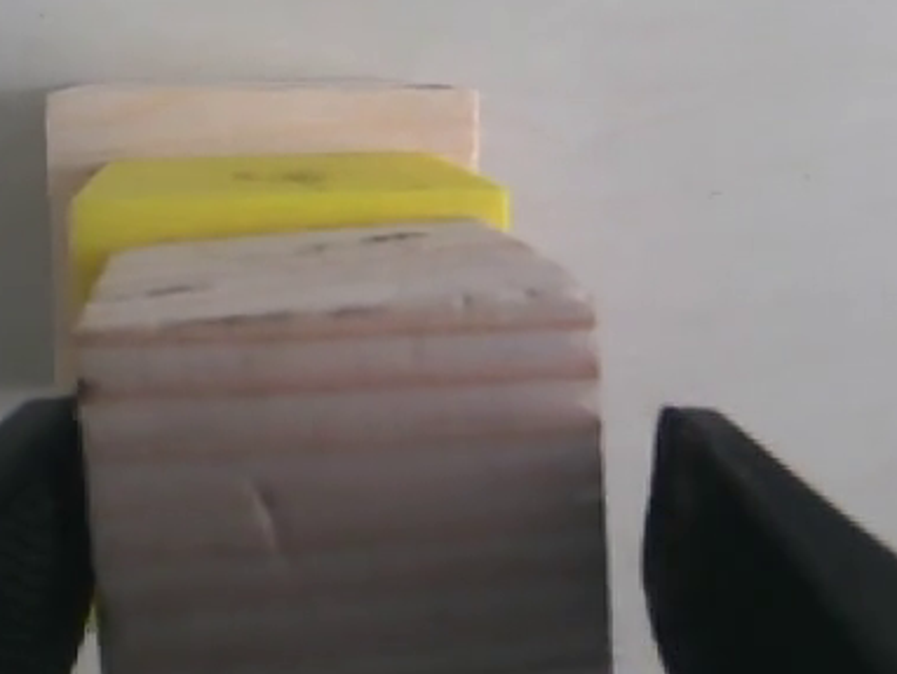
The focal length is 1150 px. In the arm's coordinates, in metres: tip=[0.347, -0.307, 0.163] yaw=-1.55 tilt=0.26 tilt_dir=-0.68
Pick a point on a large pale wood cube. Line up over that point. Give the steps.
Large pale wood cube: at (344, 430)
Going straight down, the gripper lands at: (389, 488)
Error right in the picture: about -0.007 m
Error up in the picture: about 0.010 m
Picture right, in the arm's axes = (cos(yaw), sin(yaw)) = (cos(-1.55), sin(-1.55)) = (0.021, -1.000)
Picture up, in the arm's axes = (-sin(yaw), cos(yaw)) = (1.000, 0.021)
Move = error right * picture right + error up * picture up = -0.007 * (0.021, -1.000) + 0.010 * (1.000, 0.021) = (0.010, 0.007) m
Goal = tip + move = (0.347, -0.307) + (0.010, 0.007) = (0.357, -0.300) m
Distance to move = sqrt(0.010^2 + 0.007^2) = 0.012 m
Lined up already (within 0.02 m)? 0.012 < 0.02, so yes
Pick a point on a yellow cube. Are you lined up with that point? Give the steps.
Yellow cube: at (135, 203)
Going straight down, the gripper lands at: (389, 488)
Error right in the picture: about -0.027 m
Error up in the picture: about 0.023 m
Picture right, in the arm's axes = (cos(yaw), sin(yaw)) = (cos(-1.55), sin(-1.55)) = (0.021, -1.000)
Picture up, in the arm's axes = (-sin(yaw), cos(yaw)) = (1.000, 0.021)
Move = error right * picture right + error up * picture up = -0.027 * (0.021, -1.000) + 0.023 * (1.000, 0.021) = (0.022, 0.027) m
Goal = tip + move = (0.347, -0.307) + (0.022, 0.027) = (0.369, -0.280) m
Distance to move = sqrt(0.022^2 + 0.027^2) = 0.035 m
Lined up (within 0.02 m)? 0.035 >= 0.02, so no
